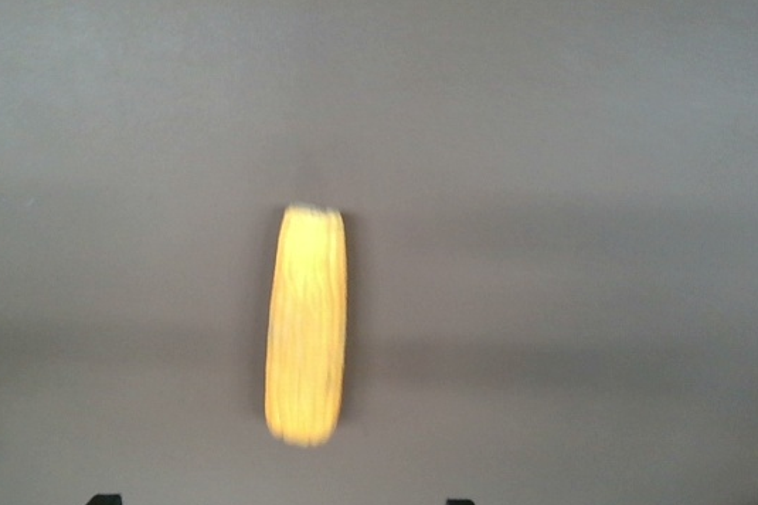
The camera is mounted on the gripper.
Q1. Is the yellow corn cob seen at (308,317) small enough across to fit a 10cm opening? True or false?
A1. True.

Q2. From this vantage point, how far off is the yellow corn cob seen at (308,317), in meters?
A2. ~0.332m.

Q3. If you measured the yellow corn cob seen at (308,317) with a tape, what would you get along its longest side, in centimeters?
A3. ~15.5cm.

